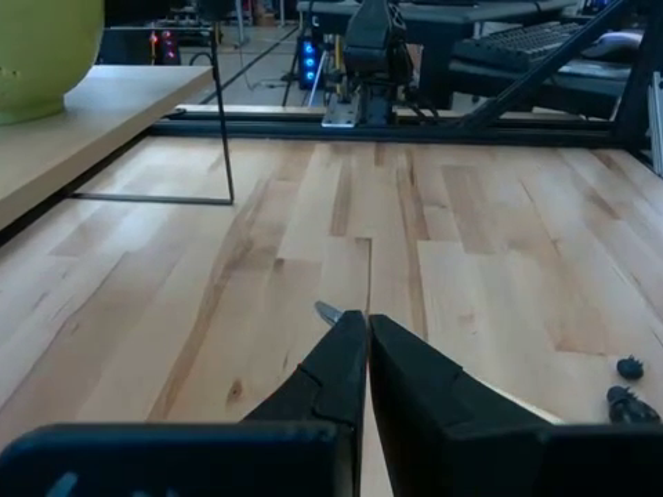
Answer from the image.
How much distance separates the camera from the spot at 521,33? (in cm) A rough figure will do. 96cm.
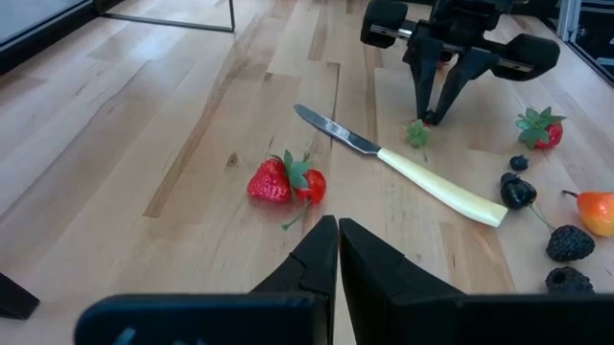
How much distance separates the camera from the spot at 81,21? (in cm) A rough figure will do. 43cm.
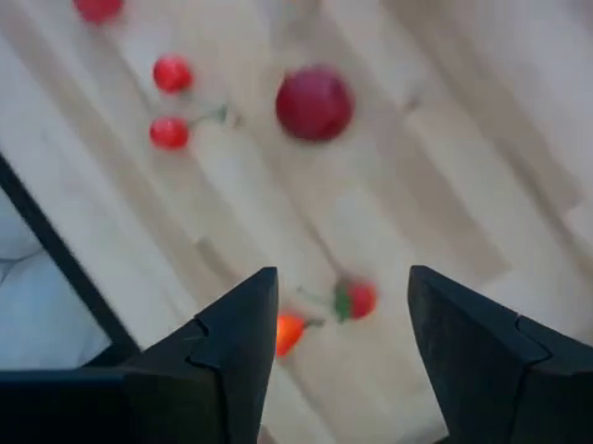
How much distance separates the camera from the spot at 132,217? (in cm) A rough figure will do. 32cm.
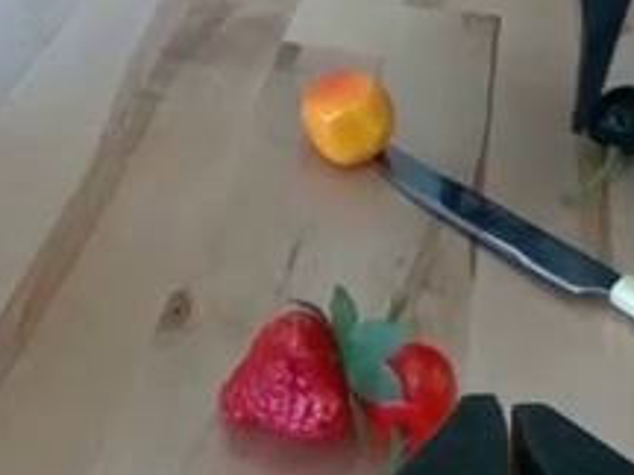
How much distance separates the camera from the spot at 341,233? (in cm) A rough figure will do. 30cm.
